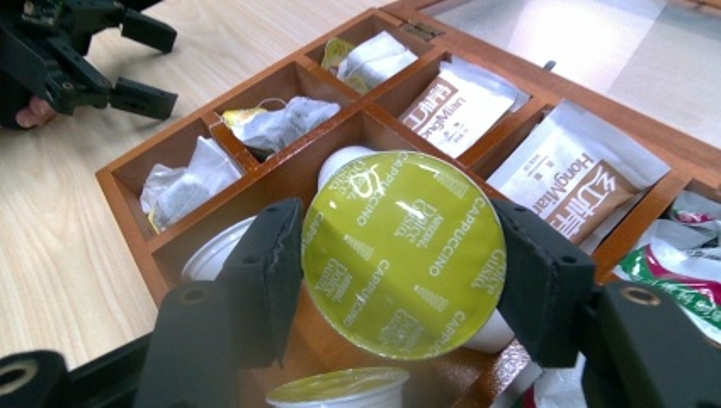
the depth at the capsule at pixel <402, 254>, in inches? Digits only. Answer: 3
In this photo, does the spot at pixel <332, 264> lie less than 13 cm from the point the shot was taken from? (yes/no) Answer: yes
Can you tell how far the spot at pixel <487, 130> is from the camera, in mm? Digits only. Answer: 184
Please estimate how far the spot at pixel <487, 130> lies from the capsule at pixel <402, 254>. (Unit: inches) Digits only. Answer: 5
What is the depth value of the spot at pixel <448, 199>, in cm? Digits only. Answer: 9
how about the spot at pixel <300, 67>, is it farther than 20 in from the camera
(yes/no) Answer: no
